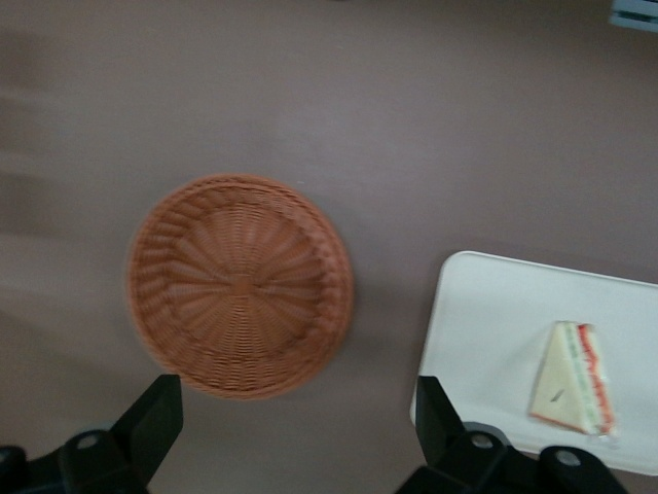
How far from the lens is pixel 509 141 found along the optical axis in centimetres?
52.0

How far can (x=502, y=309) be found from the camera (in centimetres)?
54.5

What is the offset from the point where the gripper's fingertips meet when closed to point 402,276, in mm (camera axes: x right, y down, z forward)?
(109, -20, 384)

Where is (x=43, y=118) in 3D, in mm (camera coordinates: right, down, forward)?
(-397, -184, 546)

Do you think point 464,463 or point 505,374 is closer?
point 464,463

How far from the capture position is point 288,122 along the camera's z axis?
0.53 meters

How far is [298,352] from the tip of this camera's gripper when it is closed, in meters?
0.39

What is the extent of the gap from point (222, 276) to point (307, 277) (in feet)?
0.39

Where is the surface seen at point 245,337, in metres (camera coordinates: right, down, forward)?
(-0.121, 0.118, 0.555)

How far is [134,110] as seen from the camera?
21.20 inches

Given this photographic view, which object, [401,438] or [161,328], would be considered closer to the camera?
[161,328]

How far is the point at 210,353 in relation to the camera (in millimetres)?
557

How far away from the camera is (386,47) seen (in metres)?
0.51

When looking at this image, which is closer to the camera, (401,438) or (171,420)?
(171,420)

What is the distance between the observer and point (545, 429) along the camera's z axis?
1.845ft

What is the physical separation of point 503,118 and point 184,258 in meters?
0.46

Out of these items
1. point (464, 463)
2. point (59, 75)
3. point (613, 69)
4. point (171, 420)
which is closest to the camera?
point (464, 463)

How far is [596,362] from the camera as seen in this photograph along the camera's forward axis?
21.32 inches

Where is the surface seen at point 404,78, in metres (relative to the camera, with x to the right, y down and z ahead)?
(0.095, -0.226, 0.517)

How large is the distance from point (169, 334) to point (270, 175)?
0.848 feet

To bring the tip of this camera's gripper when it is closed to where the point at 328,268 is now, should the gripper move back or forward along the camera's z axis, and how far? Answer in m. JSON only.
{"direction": "forward", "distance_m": 0.356}

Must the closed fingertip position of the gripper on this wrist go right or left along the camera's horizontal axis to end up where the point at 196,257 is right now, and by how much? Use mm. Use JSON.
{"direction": "left", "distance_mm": 173}

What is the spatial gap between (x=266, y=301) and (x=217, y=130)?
0.24 metres

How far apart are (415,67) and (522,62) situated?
136mm

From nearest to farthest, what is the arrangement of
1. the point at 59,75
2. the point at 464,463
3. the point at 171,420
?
1. the point at 464,463
2. the point at 171,420
3. the point at 59,75

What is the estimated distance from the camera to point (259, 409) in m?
0.58
